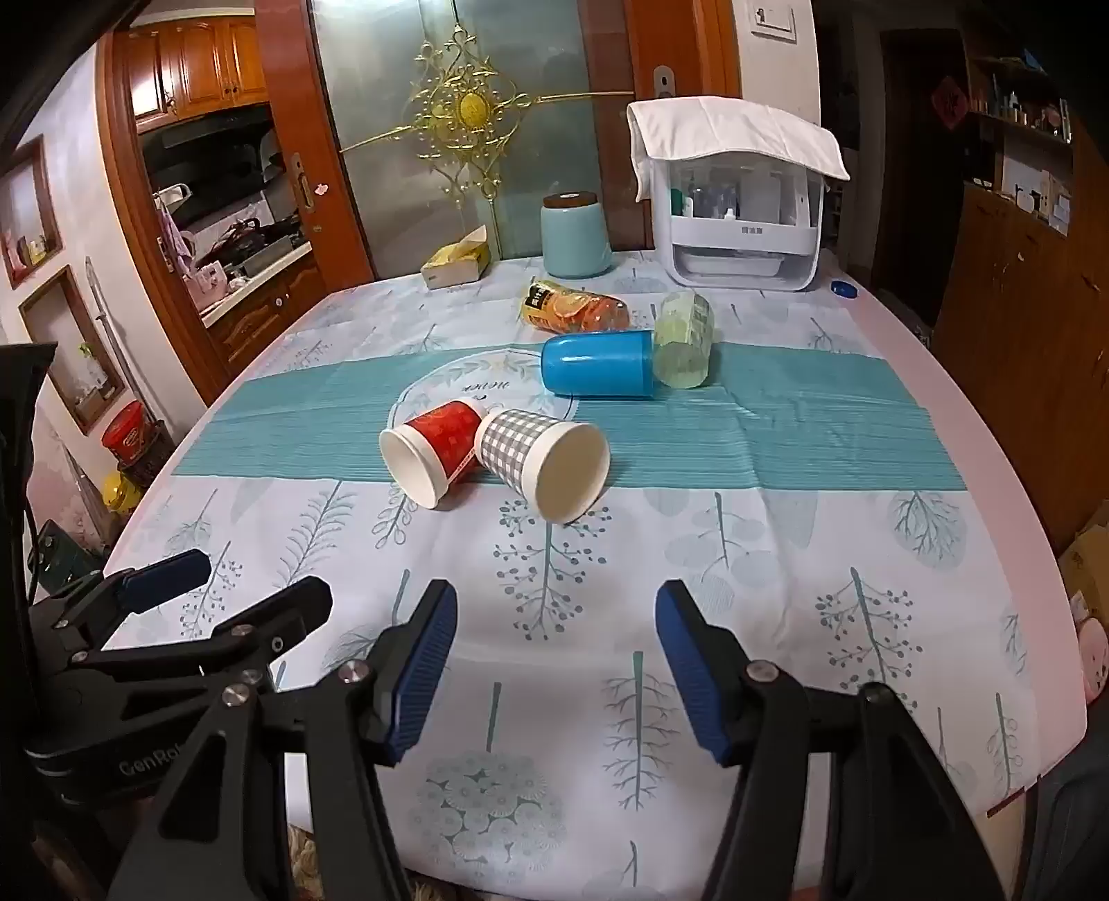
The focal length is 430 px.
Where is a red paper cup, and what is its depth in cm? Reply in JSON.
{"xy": [429, 452], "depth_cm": 29.4}
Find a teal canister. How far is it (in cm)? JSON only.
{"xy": [572, 220], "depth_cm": 56.6}
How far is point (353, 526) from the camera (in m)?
0.332
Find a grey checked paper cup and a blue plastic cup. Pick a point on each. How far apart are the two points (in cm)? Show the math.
Grey checked paper cup: at (552, 461), depth ≈ 27.4 cm
Blue plastic cup: at (595, 364), depth ≈ 36.8 cm
Offset in the image plane ≈ 9.7 cm
Depth offset = 36.8 − 27.4 = 9.4 cm
Total distance = √(offset in the image plane² + depth offset²) = √(9.7² + 9.4²) = 13.5 cm
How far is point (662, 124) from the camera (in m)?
0.395
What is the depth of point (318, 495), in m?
0.363
